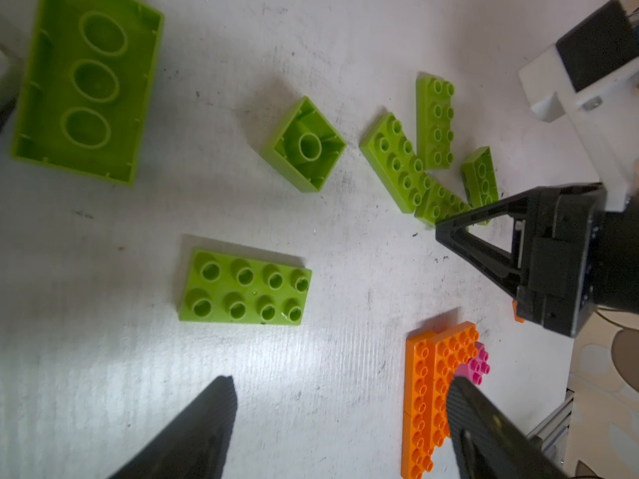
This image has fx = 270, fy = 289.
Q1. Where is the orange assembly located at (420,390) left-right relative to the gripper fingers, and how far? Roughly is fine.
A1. 67 mm to the right

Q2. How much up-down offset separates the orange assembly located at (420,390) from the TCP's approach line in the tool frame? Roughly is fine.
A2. 122 mm down

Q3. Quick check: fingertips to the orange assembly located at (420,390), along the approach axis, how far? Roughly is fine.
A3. About 85 mm

